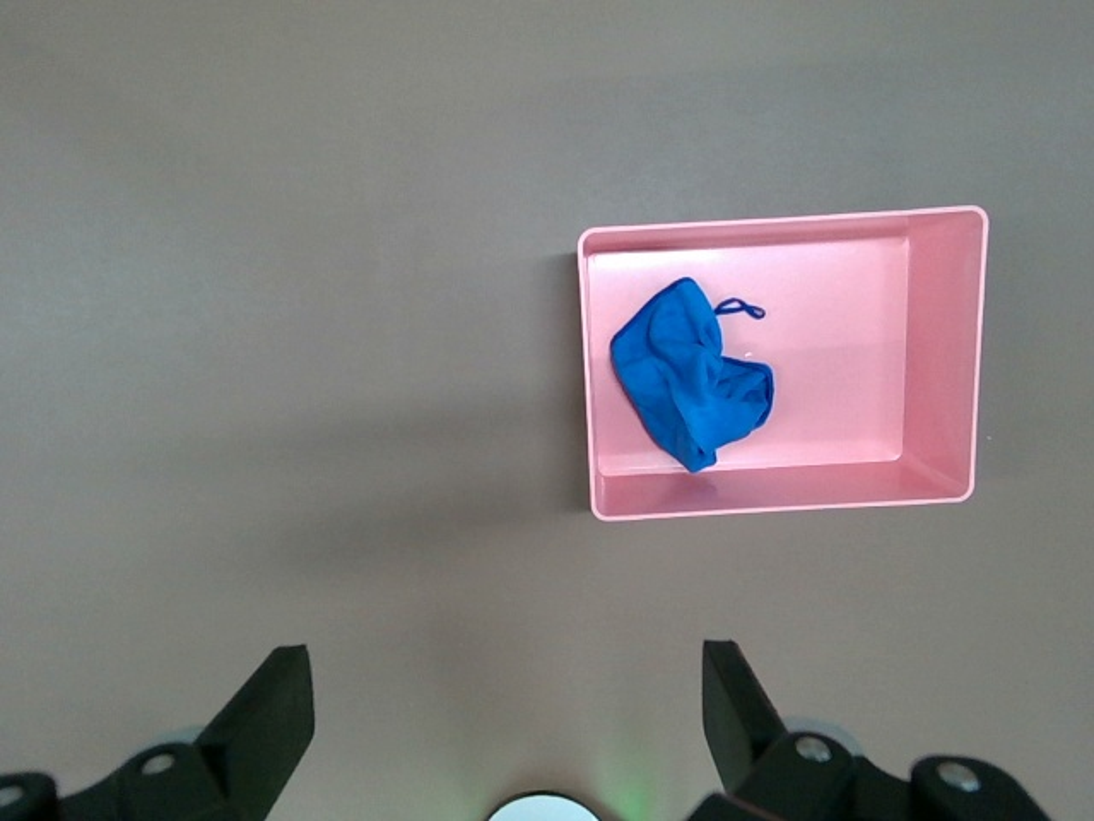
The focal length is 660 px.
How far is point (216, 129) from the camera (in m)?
0.60
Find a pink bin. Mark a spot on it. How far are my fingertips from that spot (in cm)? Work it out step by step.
Where the fingertips would meet: at (507, 654), depth ~ 16.4 cm
Pink bin: at (867, 337), depth ~ 62.5 cm
Forward = object depth - fingertip depth = 62.5 - 16.4 = 46.1 cm
Right of the fingertips ~ 31.1 cm
Down from the fingertips ~ -13.1 cm
Distance = sqrt(forward**2 + right**2 + down**2) = sqrt(46.1**2 + 31.1**2 + (-13.1)**2) = 57.1 cm
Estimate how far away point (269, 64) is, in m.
0.59
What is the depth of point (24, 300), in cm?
63.5
